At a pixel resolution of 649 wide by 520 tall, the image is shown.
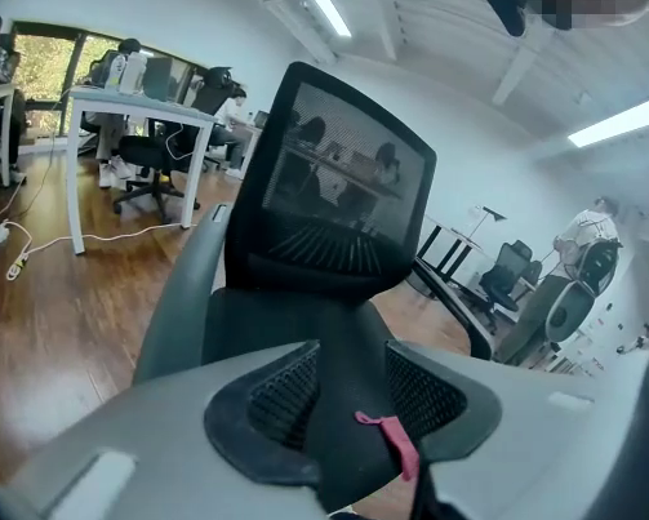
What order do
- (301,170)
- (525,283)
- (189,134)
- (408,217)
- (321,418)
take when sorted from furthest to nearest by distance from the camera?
(525,283), (189,134), (408,217), (301,170), (321,418)

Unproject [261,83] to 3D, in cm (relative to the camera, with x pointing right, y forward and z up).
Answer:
(-119.5, 265.0, 306.1)

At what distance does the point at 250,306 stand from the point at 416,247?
0.456 meters

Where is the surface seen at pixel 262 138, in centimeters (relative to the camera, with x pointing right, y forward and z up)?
(-11.7, 31.5, 21.8)

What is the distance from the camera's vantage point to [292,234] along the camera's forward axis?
39.5cm

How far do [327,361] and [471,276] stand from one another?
3.151 m

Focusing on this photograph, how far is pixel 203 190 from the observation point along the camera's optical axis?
6.029 feet

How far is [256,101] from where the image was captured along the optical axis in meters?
2.810

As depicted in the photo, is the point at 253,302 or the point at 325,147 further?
the point at 253,302

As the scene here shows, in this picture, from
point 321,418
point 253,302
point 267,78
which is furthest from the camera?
point 267,78

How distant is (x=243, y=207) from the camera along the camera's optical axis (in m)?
0.323

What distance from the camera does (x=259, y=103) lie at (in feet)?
9.443

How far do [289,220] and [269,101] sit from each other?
3918 millimetres

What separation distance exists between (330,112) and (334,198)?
192 millimetres

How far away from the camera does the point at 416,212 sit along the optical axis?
501 millimetres

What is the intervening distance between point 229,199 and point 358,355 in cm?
201.6

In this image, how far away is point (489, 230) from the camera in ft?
7.310

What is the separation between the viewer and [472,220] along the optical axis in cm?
175.7

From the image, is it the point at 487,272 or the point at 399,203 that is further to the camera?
the point at 487,272

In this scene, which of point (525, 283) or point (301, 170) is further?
point (525, 283)

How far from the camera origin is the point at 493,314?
227.6 cm

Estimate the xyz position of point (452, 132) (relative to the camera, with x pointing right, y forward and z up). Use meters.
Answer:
(1.771, 2.098, 1.817)

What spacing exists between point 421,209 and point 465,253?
5.326 ft
